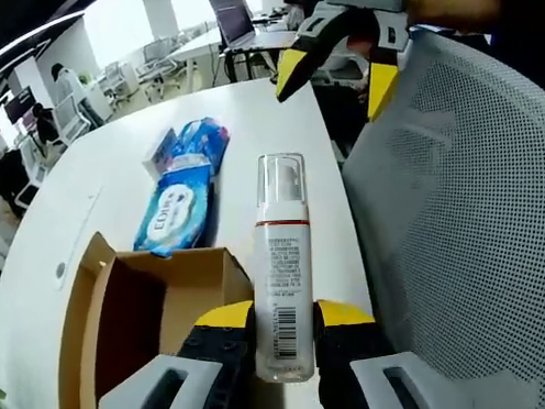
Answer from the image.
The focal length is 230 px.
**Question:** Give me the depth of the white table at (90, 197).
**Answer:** Roughly 17.6 inches from the viewpoint.

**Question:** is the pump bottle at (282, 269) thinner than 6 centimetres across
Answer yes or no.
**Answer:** yes

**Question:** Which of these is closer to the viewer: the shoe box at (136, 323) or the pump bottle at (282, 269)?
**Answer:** That would be the pump bottle.

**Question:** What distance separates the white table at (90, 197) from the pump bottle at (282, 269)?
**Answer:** Straight line: 24.1 inches.

